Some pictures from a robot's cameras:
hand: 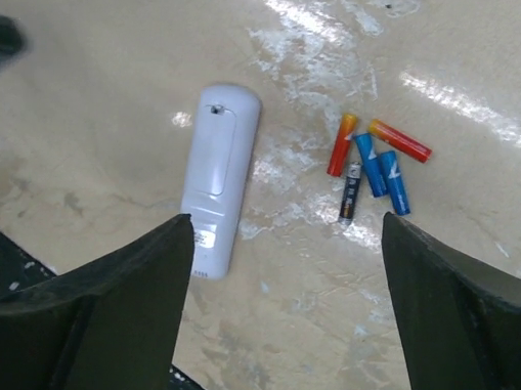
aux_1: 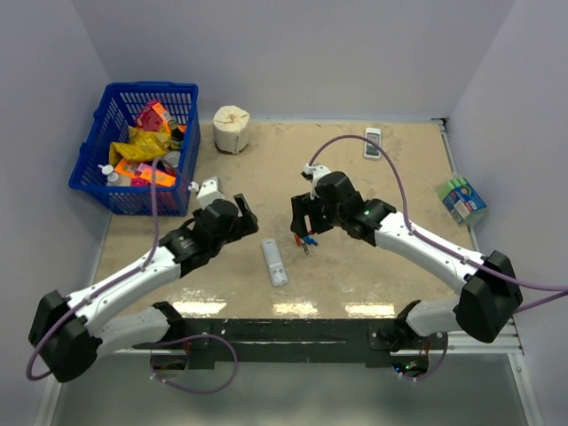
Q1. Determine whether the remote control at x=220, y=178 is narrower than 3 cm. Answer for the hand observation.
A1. no

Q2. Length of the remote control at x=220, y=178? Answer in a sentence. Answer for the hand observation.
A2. In real life, the remote control at x=220, y=178 is about 14.0 cm long.

